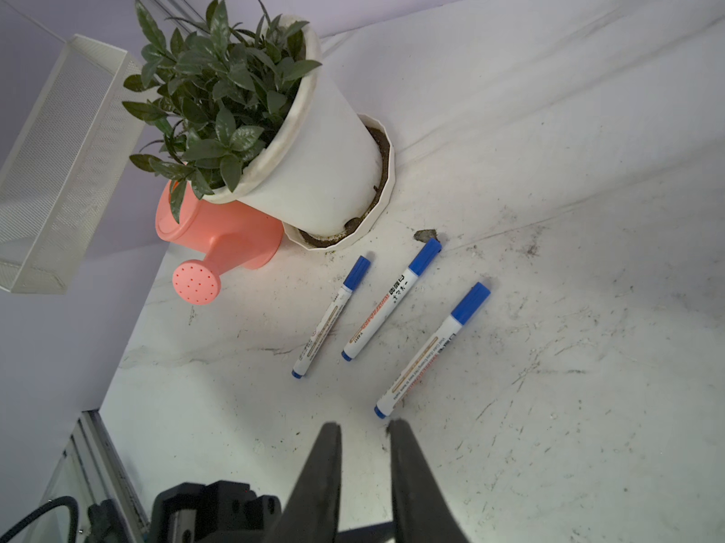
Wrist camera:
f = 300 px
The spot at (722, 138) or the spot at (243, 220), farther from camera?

spot at (243, 220)

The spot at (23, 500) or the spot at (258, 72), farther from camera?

spot at (23, 500)

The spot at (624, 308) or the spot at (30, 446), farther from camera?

spot at (30, 446)

